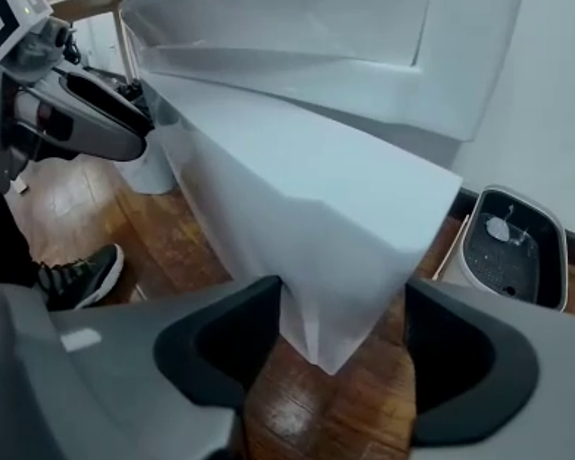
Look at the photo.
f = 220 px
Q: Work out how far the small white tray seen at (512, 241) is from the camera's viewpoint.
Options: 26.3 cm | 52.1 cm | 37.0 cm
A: 26.3 cm
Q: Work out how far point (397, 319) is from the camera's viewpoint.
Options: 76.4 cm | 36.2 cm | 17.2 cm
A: 36.2 cm
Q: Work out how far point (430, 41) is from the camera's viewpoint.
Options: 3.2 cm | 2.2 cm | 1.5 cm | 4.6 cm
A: 4.6 cm
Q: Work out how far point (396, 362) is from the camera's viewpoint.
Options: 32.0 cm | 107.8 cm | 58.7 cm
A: 32.0 cm
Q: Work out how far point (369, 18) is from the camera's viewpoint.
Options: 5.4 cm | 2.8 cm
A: 5.4 cm
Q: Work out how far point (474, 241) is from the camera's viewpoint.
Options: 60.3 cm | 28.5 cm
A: 28.5 cm
